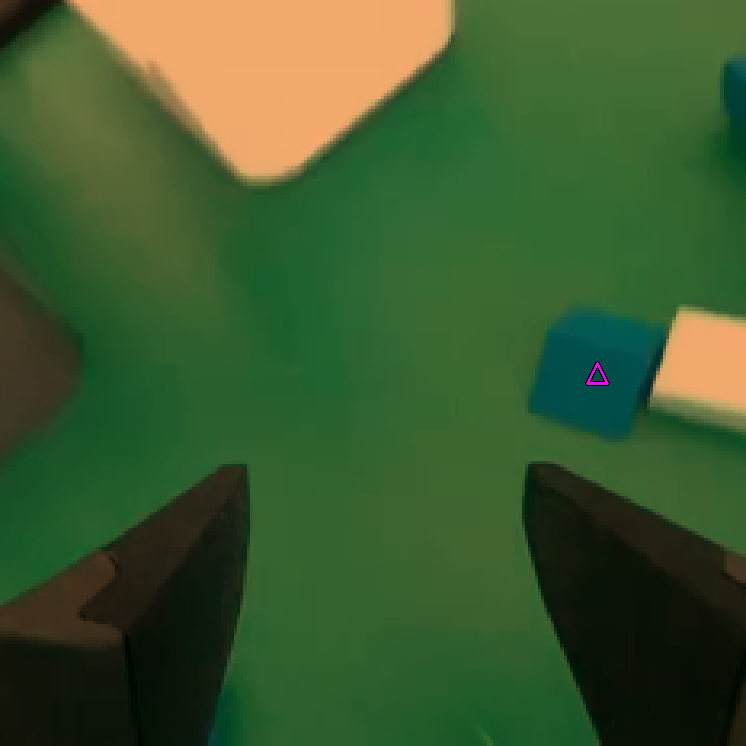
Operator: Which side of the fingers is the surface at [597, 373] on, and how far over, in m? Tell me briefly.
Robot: Probably 0.072 metres to the right.
